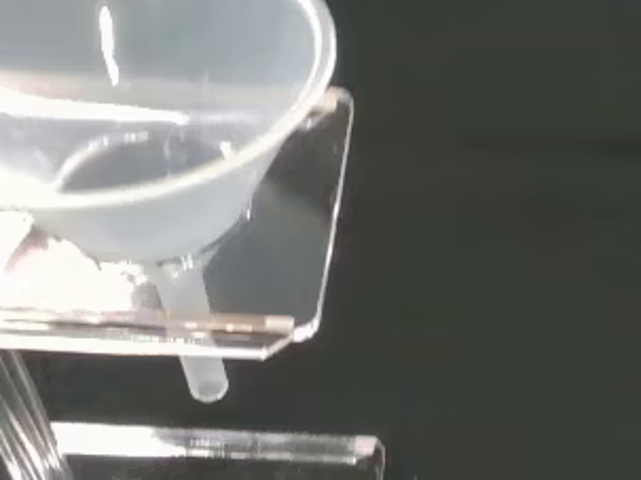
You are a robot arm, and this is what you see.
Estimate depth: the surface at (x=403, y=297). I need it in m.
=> Maybe 0.508 metres.
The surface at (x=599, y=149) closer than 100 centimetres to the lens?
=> Yes.
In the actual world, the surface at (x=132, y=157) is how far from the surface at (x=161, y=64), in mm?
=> Around 26 millimetres, point to point.
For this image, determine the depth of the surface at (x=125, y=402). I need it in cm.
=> Maybe 48.5 centimetres.
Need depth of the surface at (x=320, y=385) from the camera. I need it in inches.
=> Close to 19.0 inches.
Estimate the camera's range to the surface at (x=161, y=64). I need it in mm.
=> The depth is 304 millimetres.
